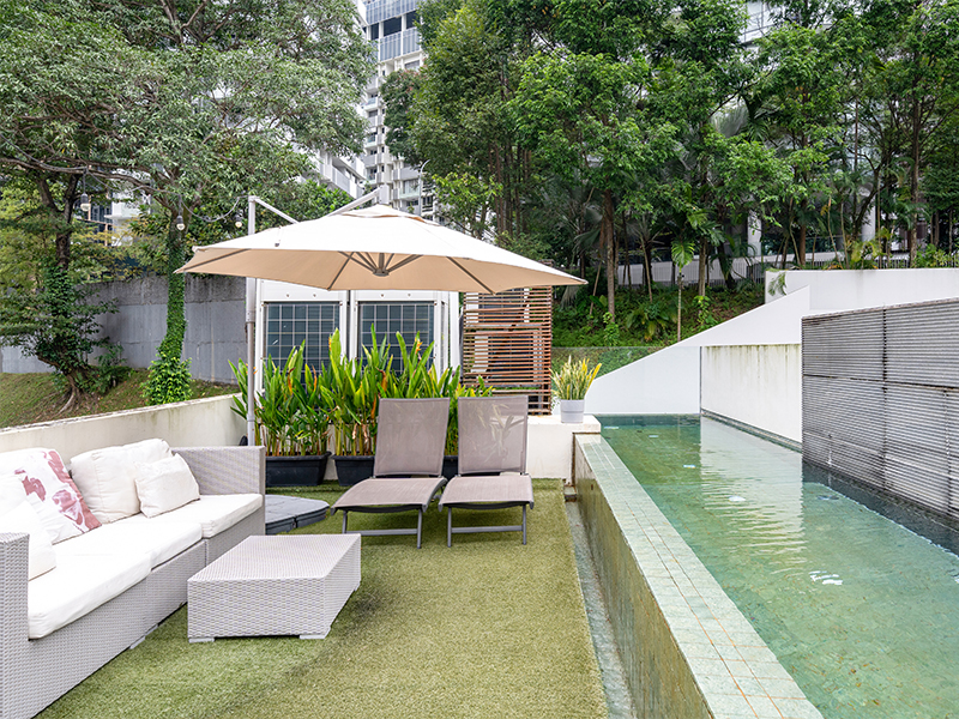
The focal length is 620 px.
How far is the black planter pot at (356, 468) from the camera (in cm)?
565.2
